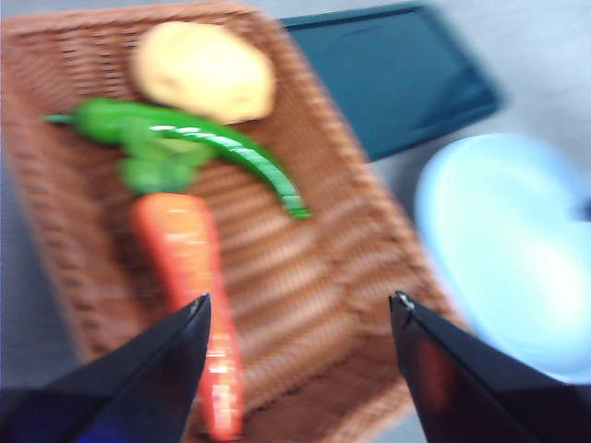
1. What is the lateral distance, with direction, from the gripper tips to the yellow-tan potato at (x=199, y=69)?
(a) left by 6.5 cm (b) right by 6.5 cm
(a) left by 6.5 cm
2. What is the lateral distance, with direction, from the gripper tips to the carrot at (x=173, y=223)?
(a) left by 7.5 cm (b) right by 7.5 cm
(a) left by 7.5 cm
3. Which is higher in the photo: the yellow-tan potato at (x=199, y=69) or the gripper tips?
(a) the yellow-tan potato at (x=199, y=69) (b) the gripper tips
(a) the yellow-tan potato at (x=199, y=69)
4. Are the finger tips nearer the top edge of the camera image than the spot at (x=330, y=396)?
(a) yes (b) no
(a) yes
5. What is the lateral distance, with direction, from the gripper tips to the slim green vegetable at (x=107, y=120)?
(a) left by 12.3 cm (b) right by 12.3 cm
(a) left by 12.3 cm
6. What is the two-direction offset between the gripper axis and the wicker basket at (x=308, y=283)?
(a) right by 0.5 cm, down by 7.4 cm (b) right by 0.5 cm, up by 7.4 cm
(a) right by 0.5 cm, down by 7.4 cm
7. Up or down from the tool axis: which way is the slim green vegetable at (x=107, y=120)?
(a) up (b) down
(a) up
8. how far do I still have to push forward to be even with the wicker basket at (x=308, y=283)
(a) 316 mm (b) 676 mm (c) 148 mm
(c) 148 mm
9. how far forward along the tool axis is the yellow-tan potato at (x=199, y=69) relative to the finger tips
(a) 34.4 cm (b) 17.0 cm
(b) 17.0 cm
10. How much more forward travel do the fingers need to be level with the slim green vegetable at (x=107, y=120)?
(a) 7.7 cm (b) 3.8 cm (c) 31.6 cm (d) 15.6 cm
(d) 15.6 cm
